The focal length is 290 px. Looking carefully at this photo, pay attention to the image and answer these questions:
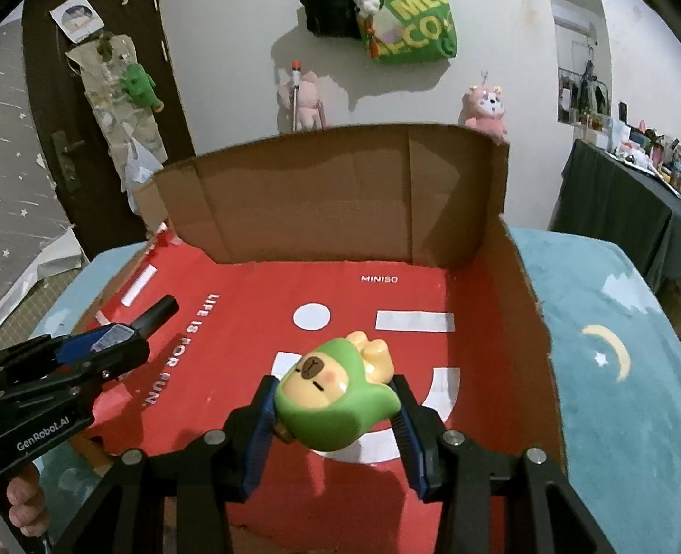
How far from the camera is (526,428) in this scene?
111 mm

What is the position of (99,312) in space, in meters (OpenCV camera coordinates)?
(-0.238, 0.027, 0.214)

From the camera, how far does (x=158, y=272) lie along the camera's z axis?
0.289 m

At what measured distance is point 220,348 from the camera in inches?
9.07

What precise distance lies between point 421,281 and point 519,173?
1.156 m

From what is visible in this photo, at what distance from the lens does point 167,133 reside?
112.2 centimetres

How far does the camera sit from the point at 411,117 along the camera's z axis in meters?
1.049

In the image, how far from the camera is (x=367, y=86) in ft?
3.286

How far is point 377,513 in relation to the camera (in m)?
0.121

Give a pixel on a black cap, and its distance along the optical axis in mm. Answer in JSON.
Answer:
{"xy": [157, 315], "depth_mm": 177}

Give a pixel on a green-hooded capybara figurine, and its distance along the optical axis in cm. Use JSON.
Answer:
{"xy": [337, 396], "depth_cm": 8.7}

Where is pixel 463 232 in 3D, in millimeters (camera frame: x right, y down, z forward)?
(113, -43, 249)

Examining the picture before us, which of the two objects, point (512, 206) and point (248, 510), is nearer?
point (248, 510)

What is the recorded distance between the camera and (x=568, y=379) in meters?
0.165

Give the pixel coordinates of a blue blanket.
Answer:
[617, 407]

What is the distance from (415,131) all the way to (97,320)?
0.334 metres

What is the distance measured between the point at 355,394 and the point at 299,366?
0.95 inches

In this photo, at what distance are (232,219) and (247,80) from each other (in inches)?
46.51

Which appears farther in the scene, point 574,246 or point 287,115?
point 287,115

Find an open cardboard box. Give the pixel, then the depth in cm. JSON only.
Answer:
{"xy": [527, 321], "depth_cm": 13.7}

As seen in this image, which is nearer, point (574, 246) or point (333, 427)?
point (333, 427)
